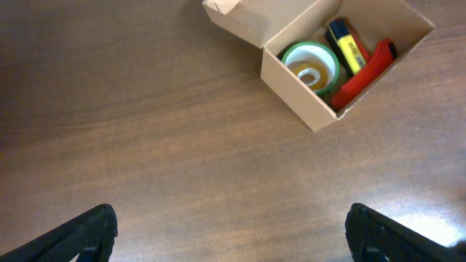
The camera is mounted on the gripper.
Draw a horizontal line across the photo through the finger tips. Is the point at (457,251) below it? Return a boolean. True.
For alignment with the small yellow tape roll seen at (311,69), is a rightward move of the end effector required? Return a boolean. True
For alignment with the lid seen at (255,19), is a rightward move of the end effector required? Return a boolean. True
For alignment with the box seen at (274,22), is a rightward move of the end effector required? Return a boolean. True
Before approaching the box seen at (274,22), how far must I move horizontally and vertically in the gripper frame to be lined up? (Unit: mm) Right 56 millimetres, up 64 millimetres.
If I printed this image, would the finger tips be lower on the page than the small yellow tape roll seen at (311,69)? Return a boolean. True.
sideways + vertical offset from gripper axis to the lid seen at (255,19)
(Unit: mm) Right 30 millimetres, up 68 millimetres.
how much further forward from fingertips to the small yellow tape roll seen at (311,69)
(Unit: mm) 337 millimetres.
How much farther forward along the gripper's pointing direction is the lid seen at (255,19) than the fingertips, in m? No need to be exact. 0.30 metres.
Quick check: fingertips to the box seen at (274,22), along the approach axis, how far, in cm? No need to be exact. 29 centimetres.
